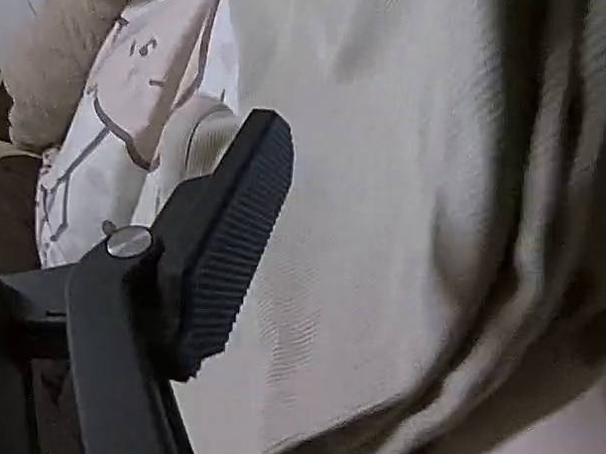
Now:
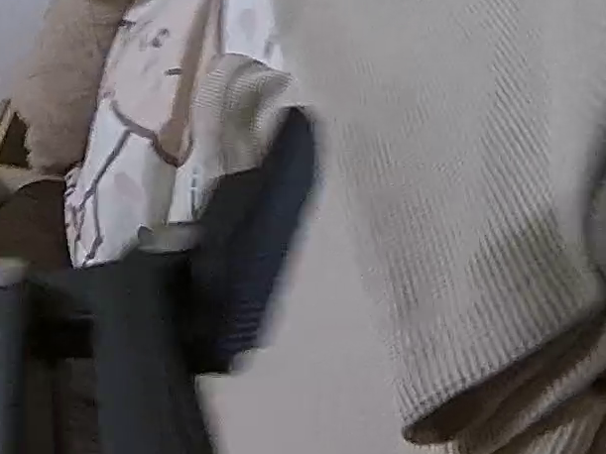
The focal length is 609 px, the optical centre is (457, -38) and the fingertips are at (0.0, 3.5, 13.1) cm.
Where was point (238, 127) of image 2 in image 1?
[199, 162]
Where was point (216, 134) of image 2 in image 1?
[177, 164]
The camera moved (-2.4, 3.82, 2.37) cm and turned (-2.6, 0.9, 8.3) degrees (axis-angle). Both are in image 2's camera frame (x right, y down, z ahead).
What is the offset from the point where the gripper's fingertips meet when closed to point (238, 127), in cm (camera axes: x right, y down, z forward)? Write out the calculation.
In image 1: (199, 162)
Lens distortion: too large to triangulate
Depth by eye ≈ 30.8 cm
Right of the camera ≈ -11.9 cm
Down from the camera ≈ 9.0 cm
Offset = (right, down, depth) - fingertips = (-11.9, 9.0, 30.8) - (0.0, 3.5, 13.1) = (-11.9, 5.5, 17.7) cm
If I closed now, would that point be between the fingertips? no
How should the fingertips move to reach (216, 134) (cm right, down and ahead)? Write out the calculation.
In image 1: (177, 164)
Lens distortion: too large to triangulate
Depth by eye ≈ 31.4 cm
Right of the camera ≈ -13.5 cm
Down from the camera ≈ 9.7 cm
Offset = (right, down, depth) - fingertips = (-13.5, 9.7, 31.4) - (0.0, 3.5, 13.1) = (-13.5, 6.2, 18.3) cm
If I closed now, would that point be between the fingertips? no
